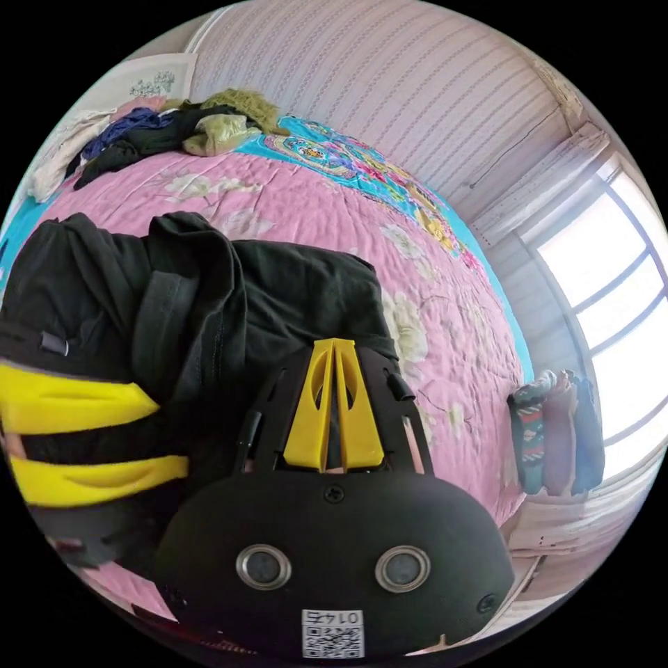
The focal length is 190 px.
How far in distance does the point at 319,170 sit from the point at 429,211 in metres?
0.645

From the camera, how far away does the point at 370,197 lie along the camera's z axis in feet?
1.741

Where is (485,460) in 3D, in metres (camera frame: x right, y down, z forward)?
(0.327, 0.262, 0.299)

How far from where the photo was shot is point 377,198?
1.818 ft

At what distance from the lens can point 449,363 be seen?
1.173 feet

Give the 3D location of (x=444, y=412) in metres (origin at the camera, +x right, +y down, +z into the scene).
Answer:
(0.185, 0.123, 0.289)

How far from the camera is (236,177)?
29.9cm

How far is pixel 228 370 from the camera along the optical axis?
15.3 centimetres

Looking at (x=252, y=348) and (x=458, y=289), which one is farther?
(x=458, y=289)

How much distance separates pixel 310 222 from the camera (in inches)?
12.95

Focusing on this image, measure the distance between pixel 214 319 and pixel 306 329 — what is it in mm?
103

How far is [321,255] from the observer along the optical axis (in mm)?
255

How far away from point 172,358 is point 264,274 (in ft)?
0.465

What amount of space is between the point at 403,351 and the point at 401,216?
0.526 metres

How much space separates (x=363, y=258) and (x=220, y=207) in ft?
0.917

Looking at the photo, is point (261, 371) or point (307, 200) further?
point (307, 200)

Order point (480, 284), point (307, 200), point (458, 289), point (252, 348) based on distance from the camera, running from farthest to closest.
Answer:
1. point (480, 284)
2. point (458, 289)
3. point (307, 200)
4. point (252, 348)

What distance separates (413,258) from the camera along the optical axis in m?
0.445

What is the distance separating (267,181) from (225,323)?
38.3cm

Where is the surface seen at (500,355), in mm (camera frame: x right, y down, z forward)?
(569, 54, 526)

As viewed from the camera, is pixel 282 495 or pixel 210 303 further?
pixel 210 303

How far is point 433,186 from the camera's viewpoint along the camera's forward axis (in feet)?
4.621

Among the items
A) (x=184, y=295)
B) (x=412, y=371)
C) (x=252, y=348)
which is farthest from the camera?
(x=412, y=371)
